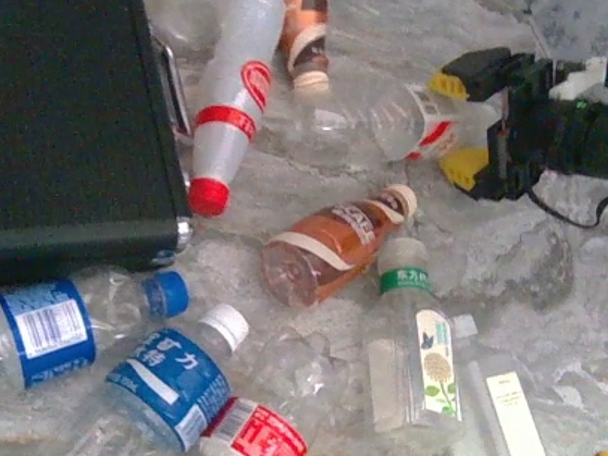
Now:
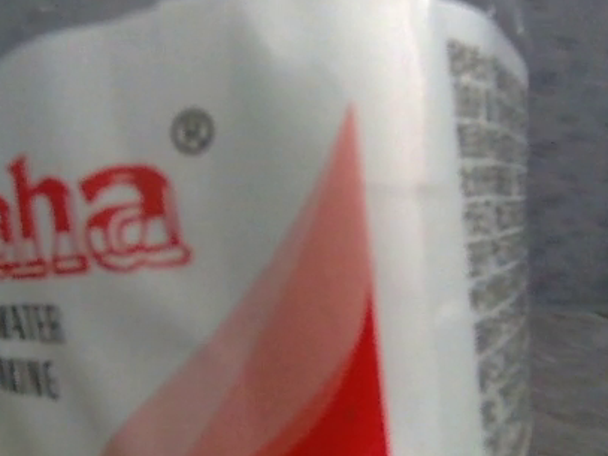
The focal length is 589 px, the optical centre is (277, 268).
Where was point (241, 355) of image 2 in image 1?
out of view
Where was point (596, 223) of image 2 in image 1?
out of view
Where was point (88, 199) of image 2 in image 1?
out of view
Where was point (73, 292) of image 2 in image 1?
out of view
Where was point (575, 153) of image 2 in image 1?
out of view
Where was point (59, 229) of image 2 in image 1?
out of view
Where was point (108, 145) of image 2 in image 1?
out of view
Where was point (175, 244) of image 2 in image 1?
out of view
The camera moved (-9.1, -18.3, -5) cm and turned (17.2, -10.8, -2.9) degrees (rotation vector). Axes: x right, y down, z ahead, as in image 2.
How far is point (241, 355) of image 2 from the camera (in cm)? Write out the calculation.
Same point in image 1: out of view, so can't triangulate
Depth ≈ 5.0 cm
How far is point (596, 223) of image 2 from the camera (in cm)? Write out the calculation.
Same point in image 1: out of view, so can't triangulate
Depth ≈ 64.0 cm
